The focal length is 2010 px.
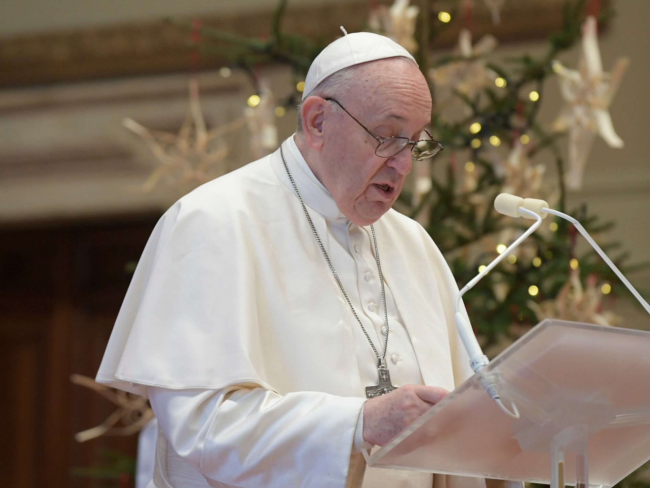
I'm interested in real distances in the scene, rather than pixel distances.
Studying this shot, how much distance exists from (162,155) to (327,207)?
3.98 metres

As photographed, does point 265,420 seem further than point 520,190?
No

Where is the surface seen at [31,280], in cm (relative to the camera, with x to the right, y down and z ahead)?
(-200, 25, 1368)

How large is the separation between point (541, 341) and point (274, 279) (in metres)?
1.64

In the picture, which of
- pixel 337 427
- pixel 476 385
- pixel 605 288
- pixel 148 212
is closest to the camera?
pixel 476 385

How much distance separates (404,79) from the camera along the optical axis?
15.2 feet

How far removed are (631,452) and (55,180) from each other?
9.38 metres

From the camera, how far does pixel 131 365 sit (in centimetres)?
432

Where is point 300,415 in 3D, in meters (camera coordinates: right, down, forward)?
(-0.05, 0.34, 4.00)

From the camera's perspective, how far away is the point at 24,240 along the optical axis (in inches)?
539

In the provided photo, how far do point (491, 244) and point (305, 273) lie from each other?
3444 millimetres

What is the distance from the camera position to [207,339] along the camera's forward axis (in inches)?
170

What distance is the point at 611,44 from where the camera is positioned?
11.1m

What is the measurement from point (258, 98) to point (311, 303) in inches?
168

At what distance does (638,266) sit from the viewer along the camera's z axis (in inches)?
307

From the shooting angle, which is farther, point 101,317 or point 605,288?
point 101,317

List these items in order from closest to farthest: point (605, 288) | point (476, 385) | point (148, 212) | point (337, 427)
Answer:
point (476, 385)
point (337, 427)
point (605, 288)
point (148, 212)

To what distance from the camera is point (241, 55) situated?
8.41 m

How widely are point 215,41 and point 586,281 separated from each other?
4689 mm

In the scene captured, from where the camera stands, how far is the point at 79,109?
42.3 feet

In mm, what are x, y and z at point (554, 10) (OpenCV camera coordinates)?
(1267, -1289, 11085)

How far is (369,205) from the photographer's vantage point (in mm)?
4668

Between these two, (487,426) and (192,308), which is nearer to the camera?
(487,426)
